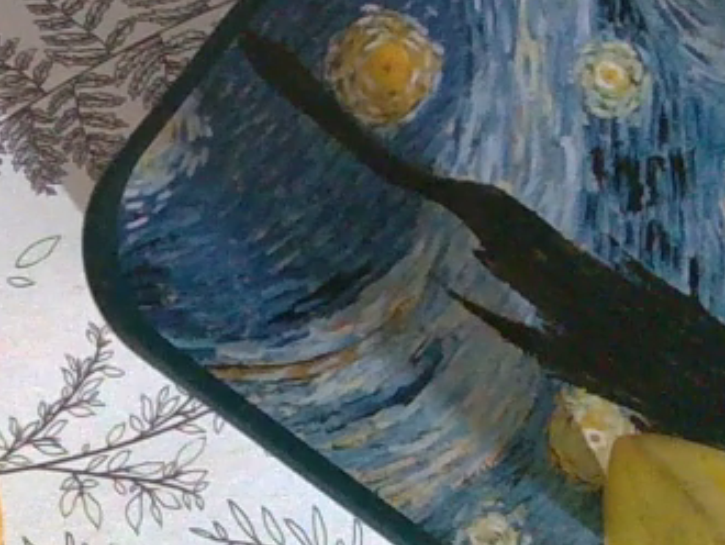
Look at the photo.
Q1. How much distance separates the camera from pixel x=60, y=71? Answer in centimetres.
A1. 15.8cm

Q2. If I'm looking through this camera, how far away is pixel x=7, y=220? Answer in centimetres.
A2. 15.4cm

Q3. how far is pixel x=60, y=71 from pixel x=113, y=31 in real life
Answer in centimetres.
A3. 1.3cm

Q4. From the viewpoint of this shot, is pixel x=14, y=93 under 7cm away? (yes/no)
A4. No

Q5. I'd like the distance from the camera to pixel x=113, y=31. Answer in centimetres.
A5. 16.0cm

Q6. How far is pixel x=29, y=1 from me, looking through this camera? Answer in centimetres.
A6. 15.6cm

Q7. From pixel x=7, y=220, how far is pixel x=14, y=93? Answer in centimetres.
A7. 2.4cm

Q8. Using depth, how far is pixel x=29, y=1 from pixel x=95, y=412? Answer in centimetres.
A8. 8.0cm

